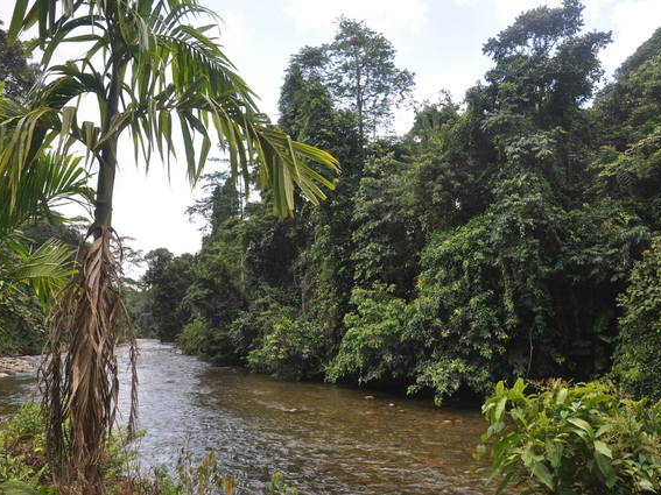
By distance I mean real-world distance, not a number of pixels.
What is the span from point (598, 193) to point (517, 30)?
481 cm

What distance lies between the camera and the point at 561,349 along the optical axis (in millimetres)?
9915

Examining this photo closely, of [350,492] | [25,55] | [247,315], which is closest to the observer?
[25,55]

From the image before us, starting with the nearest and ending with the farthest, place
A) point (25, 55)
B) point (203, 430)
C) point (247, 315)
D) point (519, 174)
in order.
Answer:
point (25, 55) → point (203, 430) → point (519, 174) → point (247, 315)

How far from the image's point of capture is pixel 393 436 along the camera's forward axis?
25.6ft

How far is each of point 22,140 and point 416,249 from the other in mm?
12011

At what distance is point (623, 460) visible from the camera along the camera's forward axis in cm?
229

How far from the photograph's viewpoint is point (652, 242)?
313 inches

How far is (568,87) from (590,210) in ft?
10.7

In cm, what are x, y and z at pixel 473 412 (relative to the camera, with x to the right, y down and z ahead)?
(306, 354, 955)

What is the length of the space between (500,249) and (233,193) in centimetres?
782

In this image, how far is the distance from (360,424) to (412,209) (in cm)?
607

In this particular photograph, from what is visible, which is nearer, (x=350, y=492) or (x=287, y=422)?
(x=350, y=492)

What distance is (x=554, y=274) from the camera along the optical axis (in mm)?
9627

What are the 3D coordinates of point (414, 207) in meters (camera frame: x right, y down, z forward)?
(2.32, -1.10, 12.37)

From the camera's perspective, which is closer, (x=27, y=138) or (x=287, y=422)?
(x=27, y=138)

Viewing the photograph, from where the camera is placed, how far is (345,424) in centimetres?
863

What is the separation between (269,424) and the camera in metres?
8.66

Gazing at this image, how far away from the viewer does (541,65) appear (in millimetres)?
10695

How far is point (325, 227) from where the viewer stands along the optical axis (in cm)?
1467

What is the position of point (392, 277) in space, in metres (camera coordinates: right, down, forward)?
(1.88, 0.92, 13.56)

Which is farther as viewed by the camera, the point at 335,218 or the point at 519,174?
the point at 335,218

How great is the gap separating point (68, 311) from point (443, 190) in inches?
401
